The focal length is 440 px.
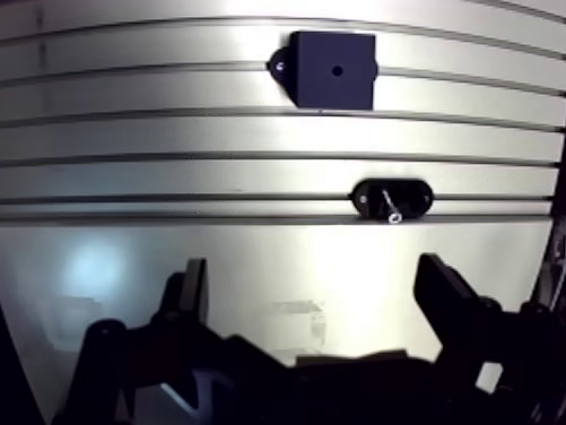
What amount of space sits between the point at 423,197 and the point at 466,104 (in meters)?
0.126

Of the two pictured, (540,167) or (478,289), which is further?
(478,289)

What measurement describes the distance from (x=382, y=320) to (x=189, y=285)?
483mm

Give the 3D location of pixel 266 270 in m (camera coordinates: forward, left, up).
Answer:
(0.529, 0.020, -0.071)

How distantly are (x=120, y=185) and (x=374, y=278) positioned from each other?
33.6 cm

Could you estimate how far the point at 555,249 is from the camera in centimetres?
55.7

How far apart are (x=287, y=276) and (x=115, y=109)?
0.286 m

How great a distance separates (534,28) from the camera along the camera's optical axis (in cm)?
45.0

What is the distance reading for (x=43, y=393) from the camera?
0.579m

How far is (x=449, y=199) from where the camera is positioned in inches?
20.90

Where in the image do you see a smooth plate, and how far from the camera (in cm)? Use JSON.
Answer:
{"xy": [246, 271], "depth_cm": 52.7}

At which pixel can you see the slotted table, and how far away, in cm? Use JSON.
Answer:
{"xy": [146, 147], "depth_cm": 46.8}

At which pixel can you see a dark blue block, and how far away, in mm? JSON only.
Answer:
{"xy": [333, 70], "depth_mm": 394}

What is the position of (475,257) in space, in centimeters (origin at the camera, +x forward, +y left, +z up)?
(55.0, -26.4, -6.0)

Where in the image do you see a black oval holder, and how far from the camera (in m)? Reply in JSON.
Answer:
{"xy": [390, 200], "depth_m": 0.493}

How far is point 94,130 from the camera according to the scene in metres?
0.453

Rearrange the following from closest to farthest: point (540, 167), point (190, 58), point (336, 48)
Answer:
point (336, 48), point (190, 58), point (540, 167)

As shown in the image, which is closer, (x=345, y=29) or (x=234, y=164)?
(x=345, y=29)

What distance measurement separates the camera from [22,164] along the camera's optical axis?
0.460m

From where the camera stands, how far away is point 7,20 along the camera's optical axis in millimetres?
390

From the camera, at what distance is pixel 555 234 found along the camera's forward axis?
554 mm
